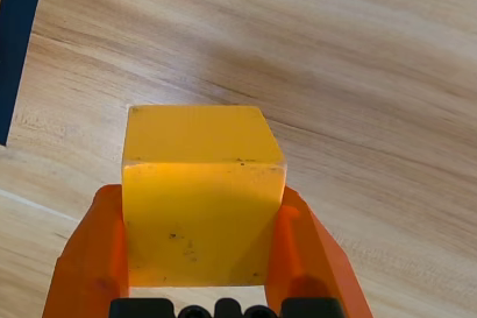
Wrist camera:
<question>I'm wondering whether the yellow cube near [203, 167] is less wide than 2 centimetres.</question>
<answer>no</answer>
